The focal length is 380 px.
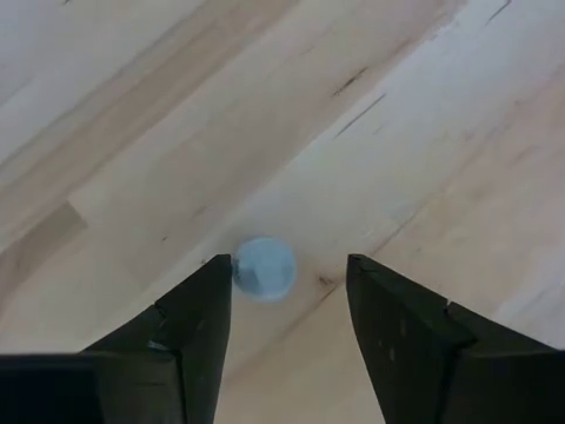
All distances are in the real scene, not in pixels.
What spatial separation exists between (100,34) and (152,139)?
46mm

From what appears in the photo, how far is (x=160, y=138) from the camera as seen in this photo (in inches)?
5.41

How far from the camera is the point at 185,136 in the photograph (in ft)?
0.454

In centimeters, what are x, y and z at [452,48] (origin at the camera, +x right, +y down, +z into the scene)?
(6.7, -6.4, 15.3)

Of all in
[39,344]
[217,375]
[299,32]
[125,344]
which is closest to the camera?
[125,344]

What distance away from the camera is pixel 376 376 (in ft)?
0.307

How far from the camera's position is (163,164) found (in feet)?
0.447

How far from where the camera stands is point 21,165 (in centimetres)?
13.2

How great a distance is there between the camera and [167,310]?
70 millimetres

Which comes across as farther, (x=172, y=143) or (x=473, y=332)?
(x=172, y=143)

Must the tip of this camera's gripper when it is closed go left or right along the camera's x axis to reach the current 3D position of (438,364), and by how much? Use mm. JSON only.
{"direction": "right", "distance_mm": 23}

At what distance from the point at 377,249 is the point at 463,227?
3.3 centimetres

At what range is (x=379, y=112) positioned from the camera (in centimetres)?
14.6

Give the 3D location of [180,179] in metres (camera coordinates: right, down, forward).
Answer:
(-0.037, -0.012, 0.136)

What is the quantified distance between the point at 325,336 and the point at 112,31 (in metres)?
0.138

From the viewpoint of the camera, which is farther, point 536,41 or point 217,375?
point 536,41

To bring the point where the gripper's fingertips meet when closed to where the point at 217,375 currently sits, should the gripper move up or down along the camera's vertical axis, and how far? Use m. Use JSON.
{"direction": "down", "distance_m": 0.018}

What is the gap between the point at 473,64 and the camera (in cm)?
15.3

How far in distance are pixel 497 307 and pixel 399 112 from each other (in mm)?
79

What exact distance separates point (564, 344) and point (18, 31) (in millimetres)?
232

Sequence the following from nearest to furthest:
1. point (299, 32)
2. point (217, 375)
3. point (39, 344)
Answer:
point (217, 375) → point (39, 344) → point (299, 32)

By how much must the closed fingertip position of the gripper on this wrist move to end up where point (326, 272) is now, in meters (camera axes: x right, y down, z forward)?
(0.011, 0.003, 0.027)

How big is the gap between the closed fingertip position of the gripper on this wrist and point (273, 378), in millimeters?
44

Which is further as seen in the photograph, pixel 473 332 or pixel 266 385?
pixel 266 385

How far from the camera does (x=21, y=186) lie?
13.1cm

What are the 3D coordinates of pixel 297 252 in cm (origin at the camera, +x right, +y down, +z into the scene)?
(0.5, 1.4, 13.6)

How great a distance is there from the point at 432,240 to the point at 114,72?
0.436 ft
